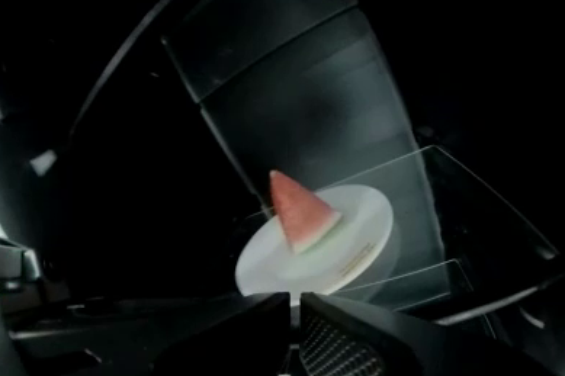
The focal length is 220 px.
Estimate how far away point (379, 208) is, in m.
0.183
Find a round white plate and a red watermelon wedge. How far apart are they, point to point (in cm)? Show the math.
Round white plate: at (267, 267), depth ~ 19.3 cm
Red watermelon wedge: at (307, 218), depth ~ 19.1 cm
Offset in the image plane ~ 5.8 cm
Depth offset = 19.3 - 19.1 = 0.2 cm
Distance = sqrt(offset in the image plane**2 + depth offset**2) = sqrt(5.8**2 + 0.2**2) = 5.8 cm
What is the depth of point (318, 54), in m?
0.278
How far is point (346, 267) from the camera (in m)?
0.147
